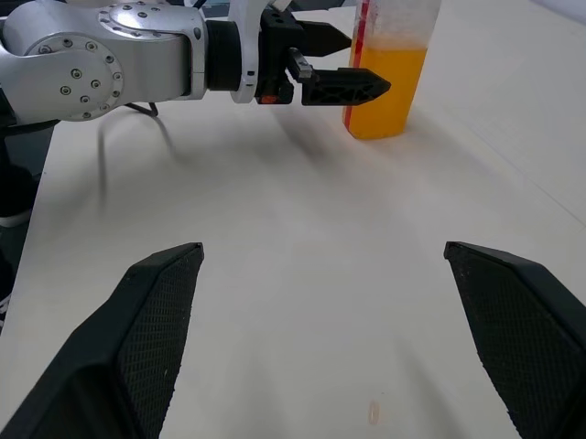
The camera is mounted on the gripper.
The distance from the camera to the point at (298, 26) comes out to 26 centimeters.
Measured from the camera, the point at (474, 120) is 37 centimeters away.
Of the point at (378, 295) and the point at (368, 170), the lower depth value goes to the point at (378, 295).
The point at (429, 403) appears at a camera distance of 18 centimeters.
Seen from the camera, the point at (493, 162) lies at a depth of 32 centimeters.
